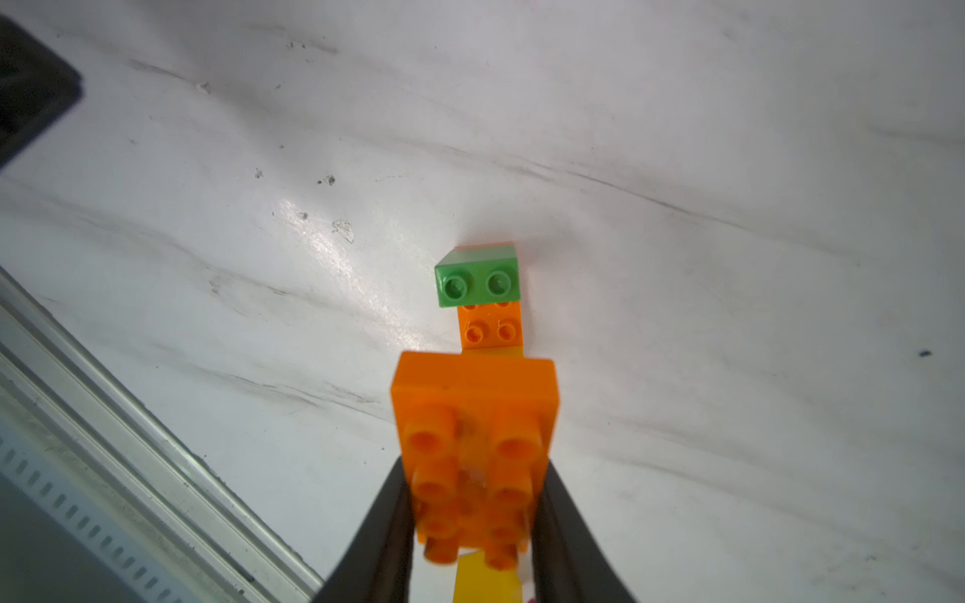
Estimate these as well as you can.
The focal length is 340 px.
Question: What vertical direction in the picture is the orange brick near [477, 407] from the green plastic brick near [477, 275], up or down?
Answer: Down.

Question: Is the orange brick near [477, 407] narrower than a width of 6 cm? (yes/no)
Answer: Yes.

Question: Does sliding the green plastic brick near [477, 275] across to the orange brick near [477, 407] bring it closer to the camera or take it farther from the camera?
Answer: Closer.

